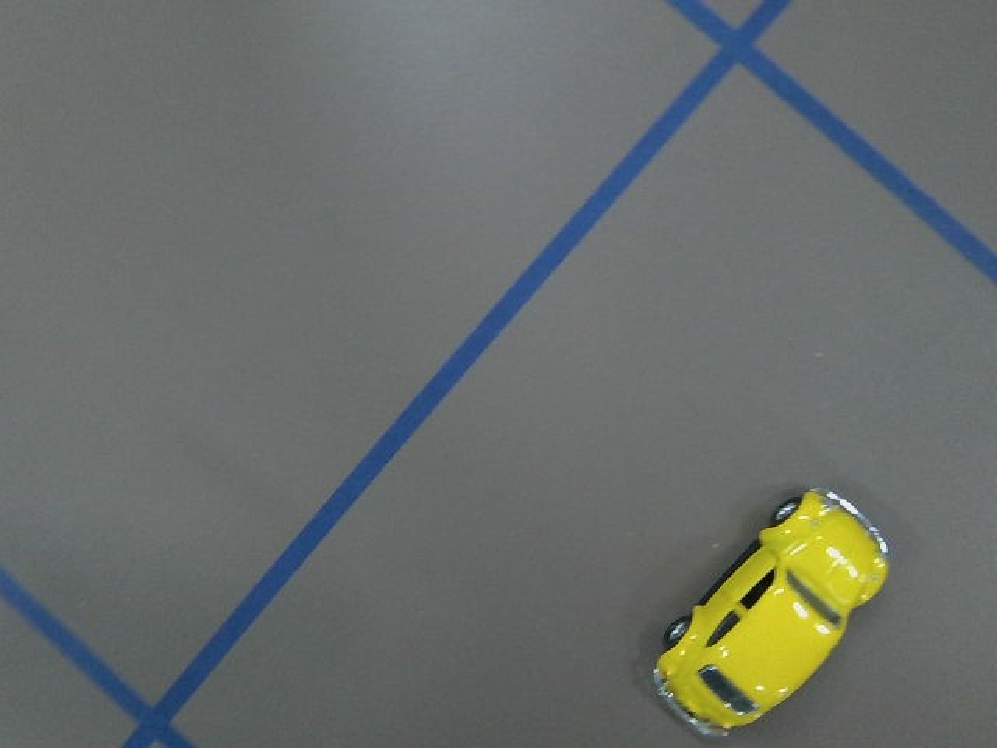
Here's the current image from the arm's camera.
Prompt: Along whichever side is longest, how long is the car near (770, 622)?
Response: 11.4 centimetres.

